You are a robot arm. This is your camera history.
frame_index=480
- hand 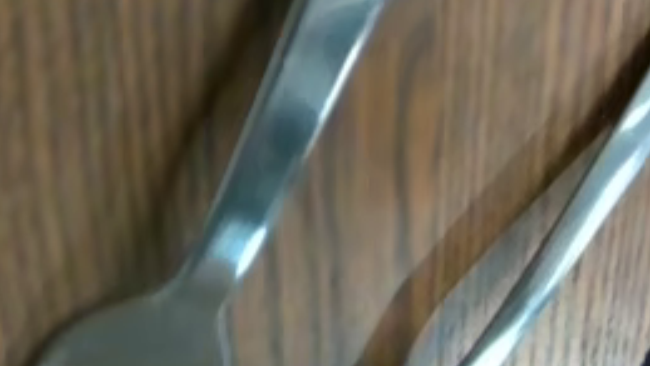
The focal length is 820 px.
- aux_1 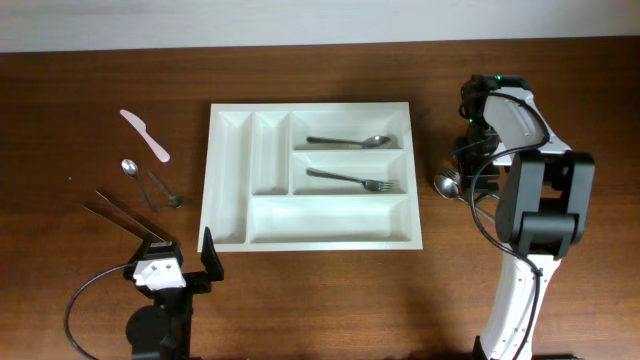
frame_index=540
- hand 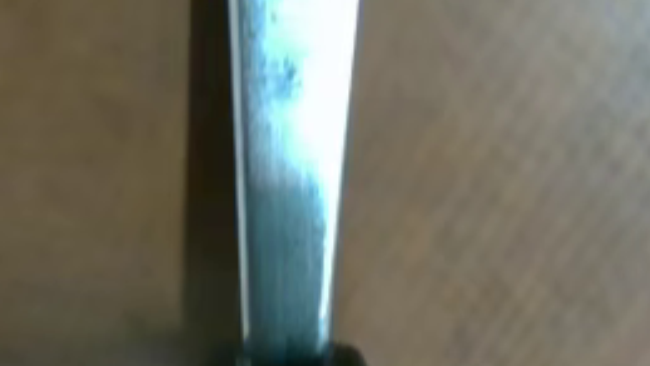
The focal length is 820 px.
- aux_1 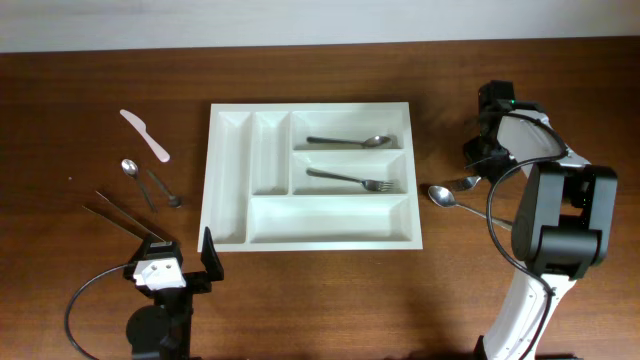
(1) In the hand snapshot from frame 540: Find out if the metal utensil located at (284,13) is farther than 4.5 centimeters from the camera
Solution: Yes.
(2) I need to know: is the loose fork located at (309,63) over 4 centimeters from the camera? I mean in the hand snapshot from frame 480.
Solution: Yes.
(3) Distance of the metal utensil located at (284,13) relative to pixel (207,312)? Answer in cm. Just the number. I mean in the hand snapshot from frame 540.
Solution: 3.5
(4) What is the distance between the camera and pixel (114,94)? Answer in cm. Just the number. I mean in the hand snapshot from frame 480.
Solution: 9.0
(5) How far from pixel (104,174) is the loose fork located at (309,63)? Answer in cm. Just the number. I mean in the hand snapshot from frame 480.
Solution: 2.7
